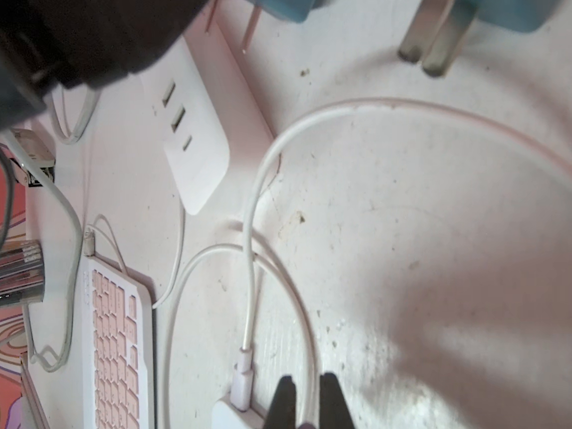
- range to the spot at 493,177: 8.1 cm
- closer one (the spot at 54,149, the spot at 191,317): The spot at 191,317
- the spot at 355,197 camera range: 11.2 cm
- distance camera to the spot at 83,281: 34.6 cm
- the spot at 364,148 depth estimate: 10.8 cm
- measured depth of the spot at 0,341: 65.2 cm
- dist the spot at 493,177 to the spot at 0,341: 82.9 cm
